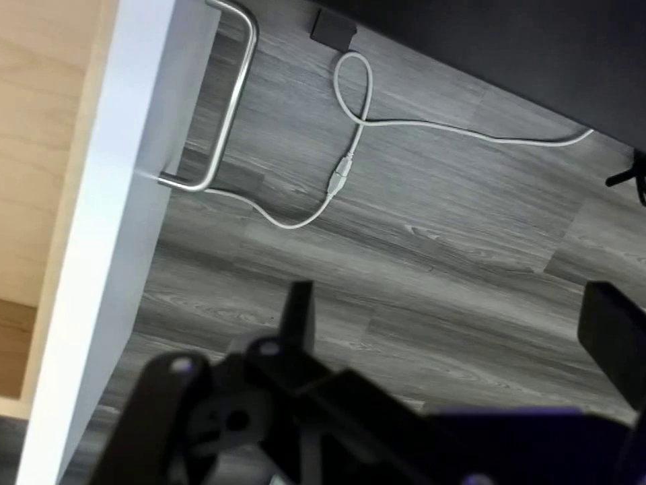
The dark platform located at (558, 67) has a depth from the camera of 9.0 inches.
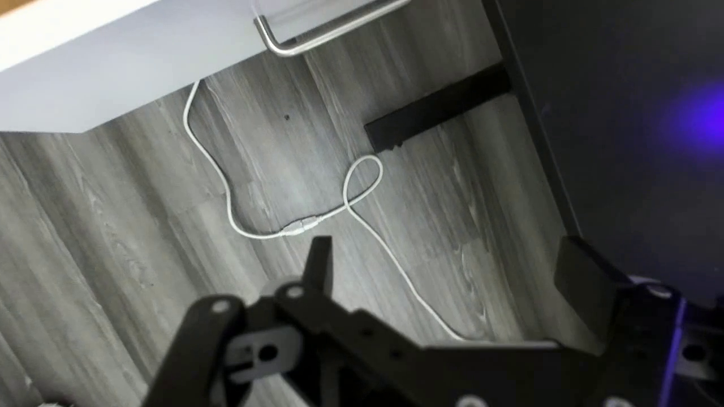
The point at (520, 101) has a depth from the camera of 9.4 inches.
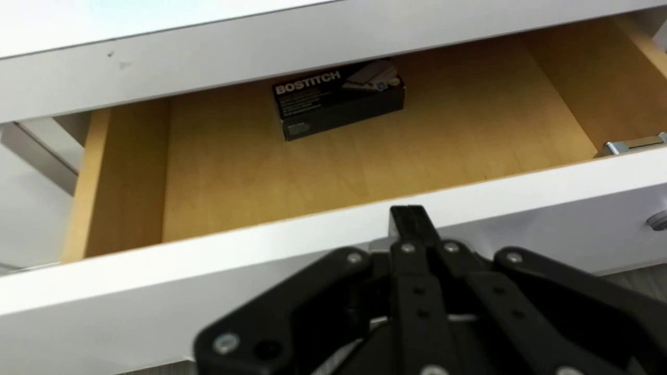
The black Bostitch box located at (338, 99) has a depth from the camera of 12.9 inches.
